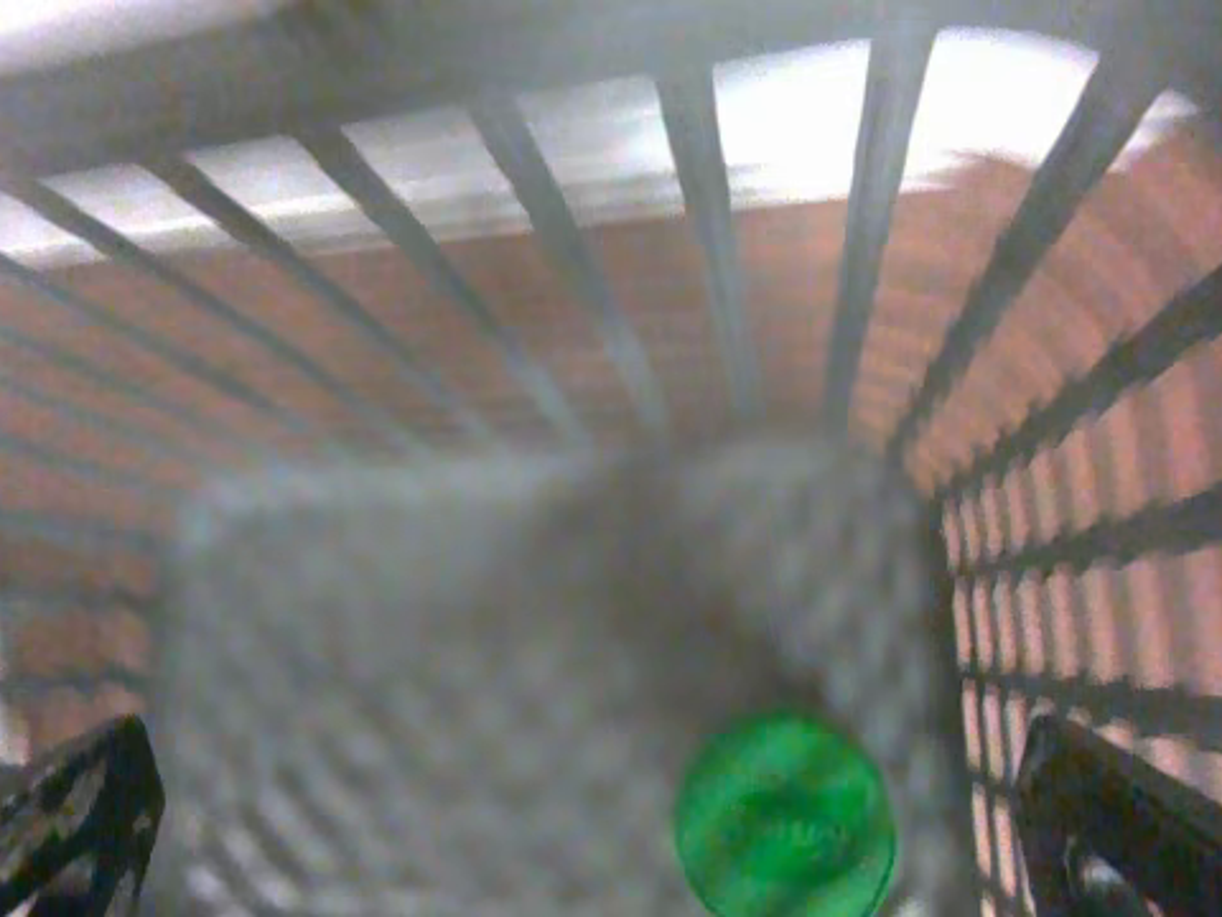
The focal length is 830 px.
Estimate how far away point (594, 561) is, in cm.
36.6
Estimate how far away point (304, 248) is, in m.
0.208
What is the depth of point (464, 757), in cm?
36.2
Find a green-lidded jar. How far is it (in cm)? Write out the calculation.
Position in the image: (787, 826)
Opposite edges: (675, 815), (892, 815)
Apparent size = 892 - 675 = 217 px
True size ≈ 8.1 cm
Depth = focal length × true size / apparent size = 830 × 8.1 / 217 = 31.0 cm
